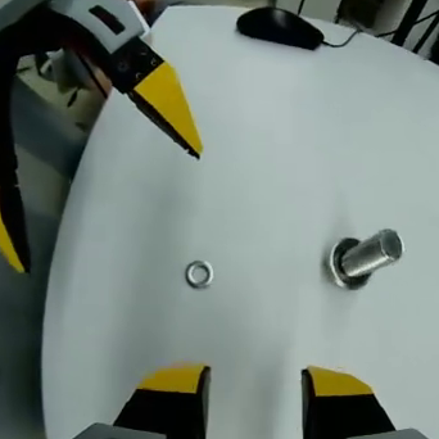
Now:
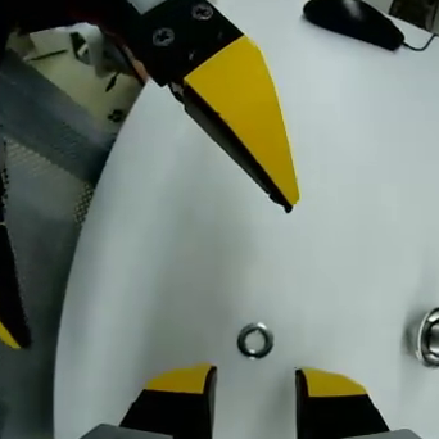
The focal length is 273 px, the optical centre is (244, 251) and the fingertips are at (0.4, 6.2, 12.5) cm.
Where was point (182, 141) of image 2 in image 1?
[141, 130]
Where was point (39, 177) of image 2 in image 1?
[28, 171]
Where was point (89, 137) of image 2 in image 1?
[68, 138]
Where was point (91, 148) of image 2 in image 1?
[70, 145]
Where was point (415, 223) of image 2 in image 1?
[325, 178]
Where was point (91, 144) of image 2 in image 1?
[70, 141]
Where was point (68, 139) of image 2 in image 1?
[52, 139]
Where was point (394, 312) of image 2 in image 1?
[313, 248]
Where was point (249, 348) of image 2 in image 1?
[192, 278]
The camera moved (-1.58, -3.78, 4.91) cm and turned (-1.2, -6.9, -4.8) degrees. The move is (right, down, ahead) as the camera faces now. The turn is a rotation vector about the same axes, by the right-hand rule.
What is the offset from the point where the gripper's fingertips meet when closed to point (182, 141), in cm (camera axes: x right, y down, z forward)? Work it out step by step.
Match in image 1: (141, 130)
Lens distortion: too large to triangulate
Depth by eye ≈ 16.9 cm
Right of the camera ≈ -4.1 cm
Down from the camera ≈ -7.3 cm
From the fingertips = (right, down, depth) − fingertips = (-4.1, -7.3, 16.9) − (0.4, 6.2, 12.5) = (-4.5, -13.5, 4.4) cm
Would closing now pinch that exact spot? no
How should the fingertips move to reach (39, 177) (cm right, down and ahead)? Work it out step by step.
Match in image 1: (28, 171)
Lens distortion: too large to triangulate
Depth by eye ≈ 14.3 cm
Right of the camera ≈ -14.1 cm
Down from the camera ≈ -5.1 cm
From the fingertips = (right, down, depth) − fingertips = (-14.1, -5.1, 14.3) − (0.4, 6.2, 12.5) = (-14.5, -11.3, 1.8) cm
Would closing now pinch that exact spot? no
